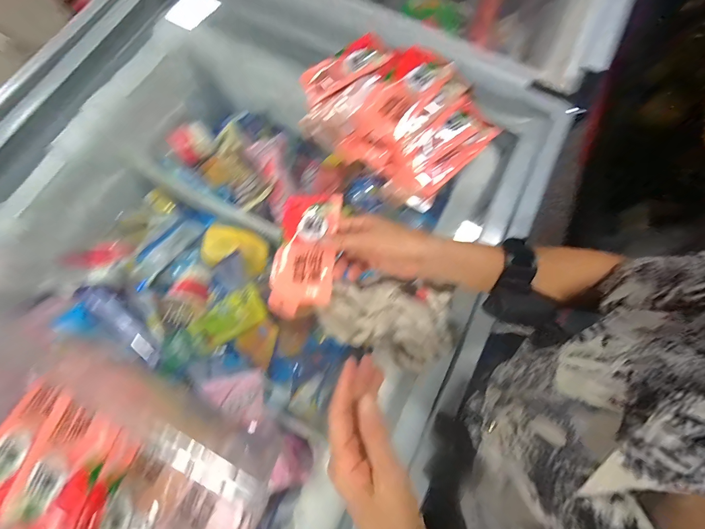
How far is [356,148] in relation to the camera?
0.418 m

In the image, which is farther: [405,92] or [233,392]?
[233,392]

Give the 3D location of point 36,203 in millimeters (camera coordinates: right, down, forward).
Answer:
(-513, -99, 494)

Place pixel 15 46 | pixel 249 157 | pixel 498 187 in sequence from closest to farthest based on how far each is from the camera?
1. pixel 498 187
2. pixel 249 157
3. pixel 15 46

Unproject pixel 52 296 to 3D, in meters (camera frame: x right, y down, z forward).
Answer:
(-0.507, 0.054, 0.516)

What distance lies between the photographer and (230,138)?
2.069 feet

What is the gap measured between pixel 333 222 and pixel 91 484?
364 mm

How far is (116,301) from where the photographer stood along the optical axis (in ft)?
1.668

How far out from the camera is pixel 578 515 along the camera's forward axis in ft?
0.591

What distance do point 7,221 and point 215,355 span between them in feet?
1.241

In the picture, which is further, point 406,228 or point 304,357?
point 304,357

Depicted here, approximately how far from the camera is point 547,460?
8.30 inches

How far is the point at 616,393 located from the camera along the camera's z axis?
20.0 centimetres

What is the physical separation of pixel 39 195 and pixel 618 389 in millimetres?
769

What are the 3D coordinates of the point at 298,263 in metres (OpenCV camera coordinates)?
(-0.063, -0.001, 0.354)

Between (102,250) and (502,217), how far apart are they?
0.684 m

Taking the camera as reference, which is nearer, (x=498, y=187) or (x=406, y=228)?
(x=406, y=228)

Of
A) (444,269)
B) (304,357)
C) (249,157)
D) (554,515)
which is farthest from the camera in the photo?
(249,157)

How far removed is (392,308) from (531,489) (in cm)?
18.8

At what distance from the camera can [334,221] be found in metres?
0.372

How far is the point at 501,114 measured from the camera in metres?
0.446

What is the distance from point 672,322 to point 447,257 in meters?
0.172

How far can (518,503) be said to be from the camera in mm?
214
